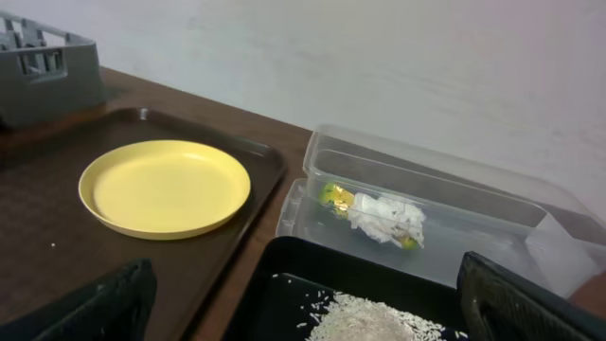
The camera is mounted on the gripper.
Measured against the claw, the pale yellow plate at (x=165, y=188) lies left.
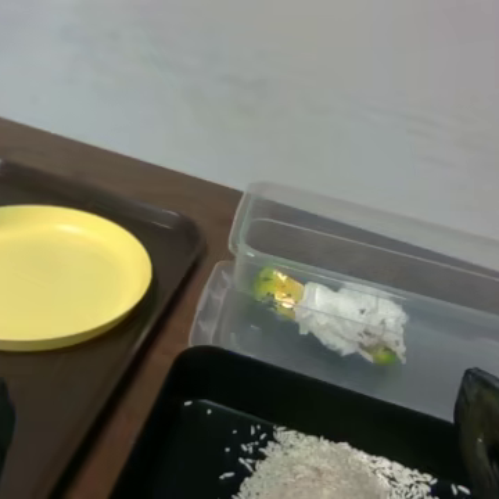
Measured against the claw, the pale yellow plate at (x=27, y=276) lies left.
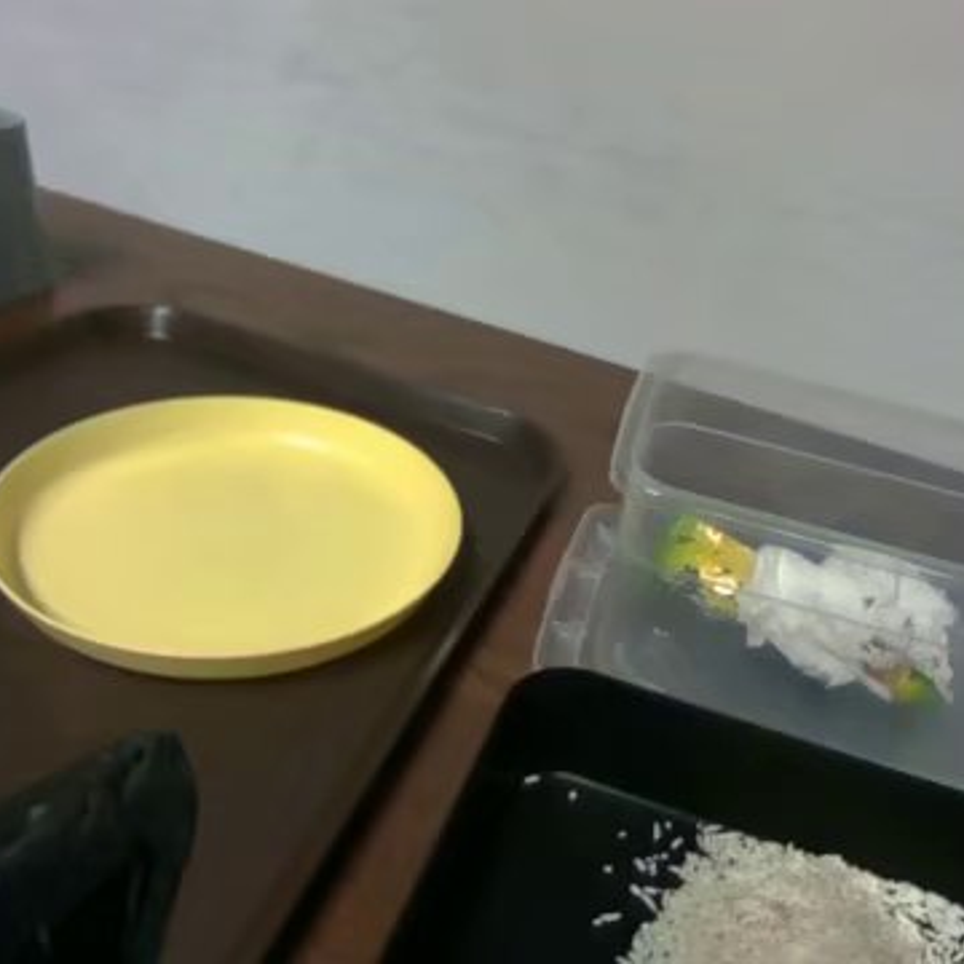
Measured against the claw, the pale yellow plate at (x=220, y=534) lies left.
